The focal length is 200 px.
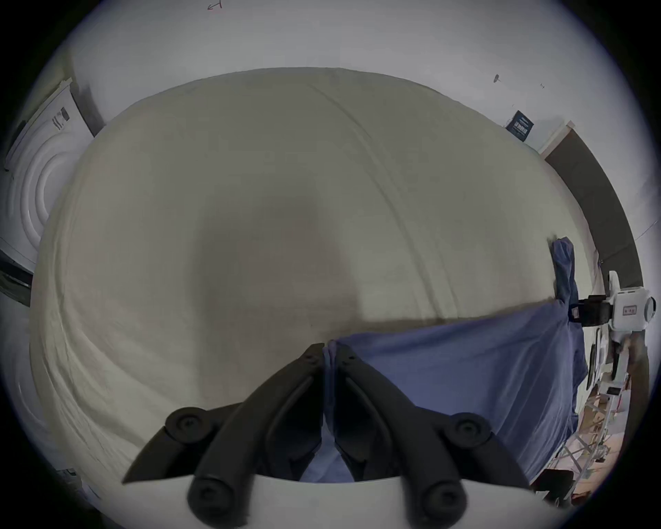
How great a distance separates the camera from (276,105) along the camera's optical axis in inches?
8.95

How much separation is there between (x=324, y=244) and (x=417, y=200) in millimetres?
110

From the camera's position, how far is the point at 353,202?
0.17 m

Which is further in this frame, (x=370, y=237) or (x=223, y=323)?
(x=370, y=237)

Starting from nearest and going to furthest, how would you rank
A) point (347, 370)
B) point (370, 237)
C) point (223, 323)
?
point (347, 370) → point (223, 323) → point (370, 237)

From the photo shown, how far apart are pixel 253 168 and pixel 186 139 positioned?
145 mm

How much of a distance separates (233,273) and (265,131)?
0.18 metres

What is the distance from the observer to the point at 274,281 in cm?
13.3

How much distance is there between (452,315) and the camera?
142mm

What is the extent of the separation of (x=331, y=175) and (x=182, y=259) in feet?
0.50

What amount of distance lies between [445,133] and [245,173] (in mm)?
348

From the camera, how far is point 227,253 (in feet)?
0.44

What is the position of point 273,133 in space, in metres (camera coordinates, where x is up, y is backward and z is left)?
(0.158, -0.194, 0.069)

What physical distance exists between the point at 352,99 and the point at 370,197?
250mm

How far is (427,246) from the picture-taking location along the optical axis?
0.16 m

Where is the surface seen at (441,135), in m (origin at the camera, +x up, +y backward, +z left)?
(0.230, -0.258, -0.196)

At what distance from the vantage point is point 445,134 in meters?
0.26

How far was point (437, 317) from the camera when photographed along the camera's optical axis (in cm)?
14.0

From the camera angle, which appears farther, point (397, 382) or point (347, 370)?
point (397, 382)

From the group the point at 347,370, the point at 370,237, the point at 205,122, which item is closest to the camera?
the point at 347,370

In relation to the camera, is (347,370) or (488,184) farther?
(488,184)

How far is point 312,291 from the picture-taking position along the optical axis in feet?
0.44

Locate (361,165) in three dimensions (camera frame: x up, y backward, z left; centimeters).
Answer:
(10.6, -18.7, -3.2)
